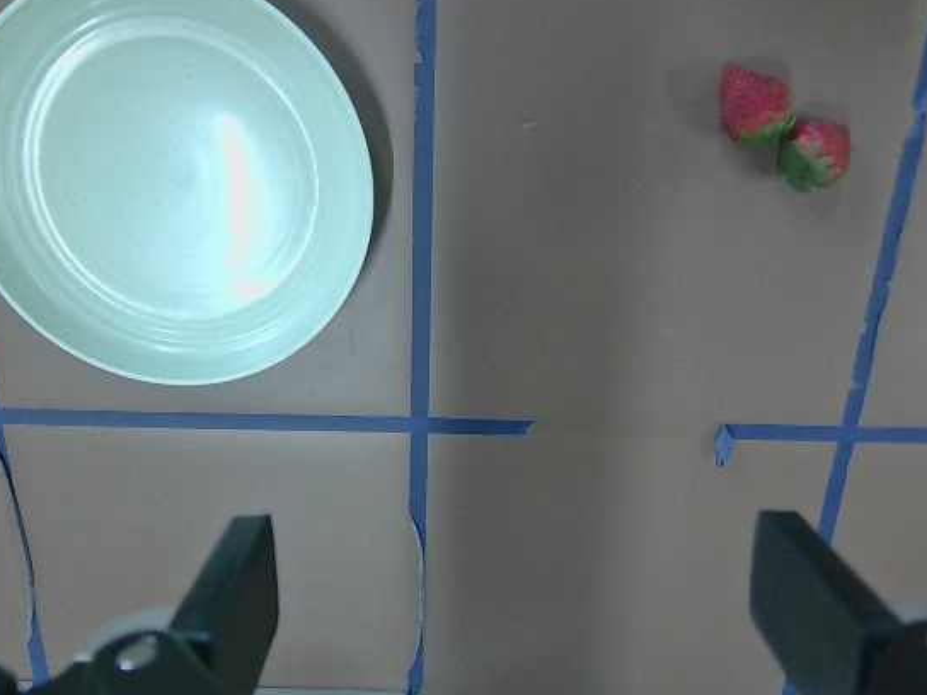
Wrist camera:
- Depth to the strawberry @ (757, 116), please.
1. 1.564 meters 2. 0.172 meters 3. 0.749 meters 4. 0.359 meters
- 4. 0.359 meters
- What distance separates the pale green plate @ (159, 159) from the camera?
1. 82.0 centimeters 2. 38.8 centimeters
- 2. 38.8 centimeters
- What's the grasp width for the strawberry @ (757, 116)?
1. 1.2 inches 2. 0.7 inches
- 1. 1.2 inches
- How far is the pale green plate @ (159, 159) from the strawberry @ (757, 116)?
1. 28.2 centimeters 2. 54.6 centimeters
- 1. 28.2 centimeters
